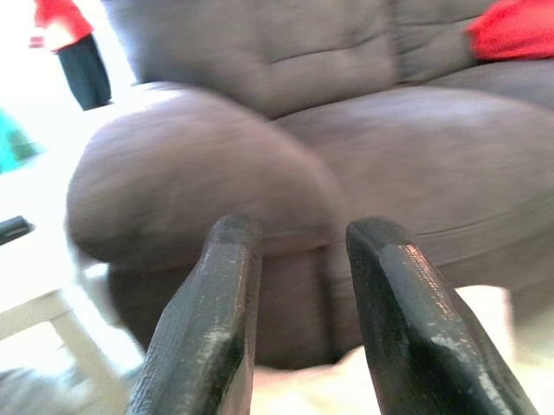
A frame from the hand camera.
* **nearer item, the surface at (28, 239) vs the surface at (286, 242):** the surface at (286, 242)
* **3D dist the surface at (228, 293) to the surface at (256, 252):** 2 centimetres
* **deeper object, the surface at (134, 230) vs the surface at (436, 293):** the surface at (134, 230)
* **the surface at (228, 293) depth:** 6 centimetres
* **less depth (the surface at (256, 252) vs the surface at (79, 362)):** the surface at (256, 252)
